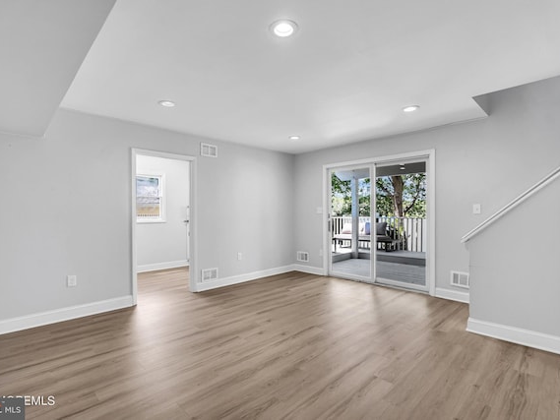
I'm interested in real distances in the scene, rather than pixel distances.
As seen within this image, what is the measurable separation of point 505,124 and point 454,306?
2372mm

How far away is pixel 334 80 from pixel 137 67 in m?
1.66

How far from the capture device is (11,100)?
2.28 meters

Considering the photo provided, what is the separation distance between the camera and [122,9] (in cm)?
174

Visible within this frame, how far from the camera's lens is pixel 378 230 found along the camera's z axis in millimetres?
5455

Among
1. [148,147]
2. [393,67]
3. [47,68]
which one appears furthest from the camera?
[148,147]

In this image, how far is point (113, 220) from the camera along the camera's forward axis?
3887mm

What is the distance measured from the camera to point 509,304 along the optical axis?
298 cm

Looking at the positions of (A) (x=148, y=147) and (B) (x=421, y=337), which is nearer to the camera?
(B) (x=421, y=337)

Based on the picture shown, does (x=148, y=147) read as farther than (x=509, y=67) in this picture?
Yes

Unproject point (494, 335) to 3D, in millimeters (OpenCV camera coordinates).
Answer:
(2055, 1209, 3046)

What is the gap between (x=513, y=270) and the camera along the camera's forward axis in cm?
295

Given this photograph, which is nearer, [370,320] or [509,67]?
[509,67]

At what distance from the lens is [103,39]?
2054 mm

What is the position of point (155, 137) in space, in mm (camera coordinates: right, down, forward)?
(-1746, -1015, 4297)

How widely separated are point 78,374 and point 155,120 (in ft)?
9.52

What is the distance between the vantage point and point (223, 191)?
5183 millimetres

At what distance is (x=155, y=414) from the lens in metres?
1.86

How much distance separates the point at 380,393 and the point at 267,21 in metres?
2.52

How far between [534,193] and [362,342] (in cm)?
204

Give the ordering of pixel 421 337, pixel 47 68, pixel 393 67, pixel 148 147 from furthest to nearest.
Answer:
pixel 148 147 → pixel 421 337 → pixel 393 67 → pixel 47 68

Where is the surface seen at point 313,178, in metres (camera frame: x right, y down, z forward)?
(0.65, -0.61, 6.10)

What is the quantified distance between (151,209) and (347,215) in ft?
13.4
